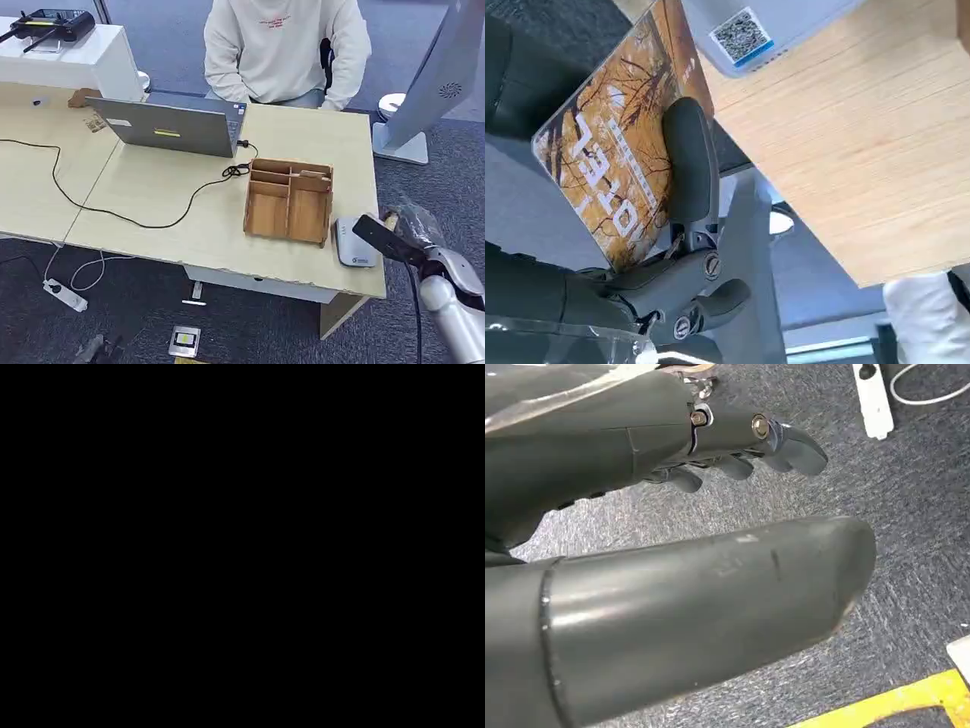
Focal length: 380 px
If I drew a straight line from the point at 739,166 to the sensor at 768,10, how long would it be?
125.1 cm
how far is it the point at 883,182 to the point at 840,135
8.2 cm
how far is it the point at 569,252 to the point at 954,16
185.9 cm
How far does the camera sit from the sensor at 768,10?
17.7 cm
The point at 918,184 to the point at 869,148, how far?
7.9 cm
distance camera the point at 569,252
178.6 cm
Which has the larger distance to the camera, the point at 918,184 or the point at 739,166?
the point at 739,166
